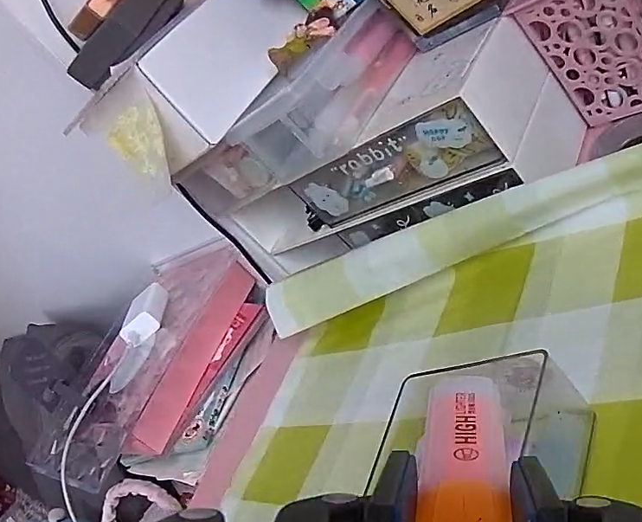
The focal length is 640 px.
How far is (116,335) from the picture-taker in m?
0.834

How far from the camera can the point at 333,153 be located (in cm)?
38.0

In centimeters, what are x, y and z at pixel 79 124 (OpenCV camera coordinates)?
(-16.7, -9.4, 41.2)

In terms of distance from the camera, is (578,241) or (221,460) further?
(221,460)

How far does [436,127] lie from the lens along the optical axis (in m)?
0.335

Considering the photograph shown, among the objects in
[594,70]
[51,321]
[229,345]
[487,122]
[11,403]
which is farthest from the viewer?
[11,403]

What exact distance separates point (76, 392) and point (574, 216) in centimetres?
61.1

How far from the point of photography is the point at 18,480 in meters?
2.279

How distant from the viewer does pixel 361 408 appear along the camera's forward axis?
0.364m

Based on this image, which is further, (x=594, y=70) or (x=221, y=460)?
(x=221, y=460)

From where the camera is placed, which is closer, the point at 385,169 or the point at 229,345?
the point at 385,169

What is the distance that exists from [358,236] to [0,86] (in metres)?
0.593

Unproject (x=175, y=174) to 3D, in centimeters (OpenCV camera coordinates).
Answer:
(-9.4, -5.6, 40.5)

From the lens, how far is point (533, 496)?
10.1 cm

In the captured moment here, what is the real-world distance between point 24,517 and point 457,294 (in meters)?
2.383

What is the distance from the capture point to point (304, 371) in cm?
43.9

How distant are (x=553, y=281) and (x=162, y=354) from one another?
48.4cm

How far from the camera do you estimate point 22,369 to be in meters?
0.737

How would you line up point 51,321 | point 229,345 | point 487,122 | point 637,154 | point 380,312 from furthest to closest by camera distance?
1. point 51,321
2. point 229,345
3. point 380,312
4. point 487,122
5. point 637,154

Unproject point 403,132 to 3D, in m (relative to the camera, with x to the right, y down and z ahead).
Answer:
(0.044, -0.071, 0.348)

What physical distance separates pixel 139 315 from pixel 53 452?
18.9cm

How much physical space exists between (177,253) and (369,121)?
505mm

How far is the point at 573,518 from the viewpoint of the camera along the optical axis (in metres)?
0.090
